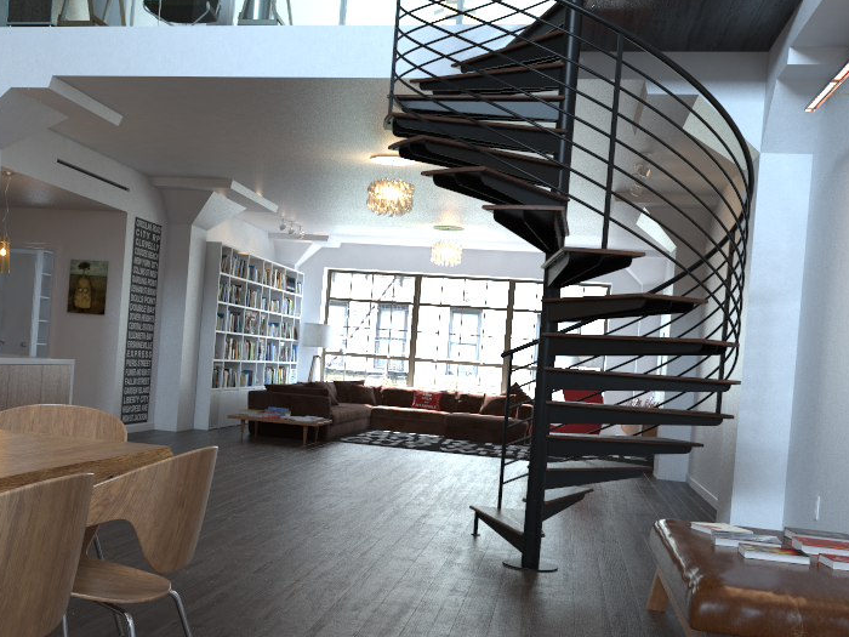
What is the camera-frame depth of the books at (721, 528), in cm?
464.9
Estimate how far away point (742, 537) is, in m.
4.307
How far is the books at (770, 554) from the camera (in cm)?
405.6
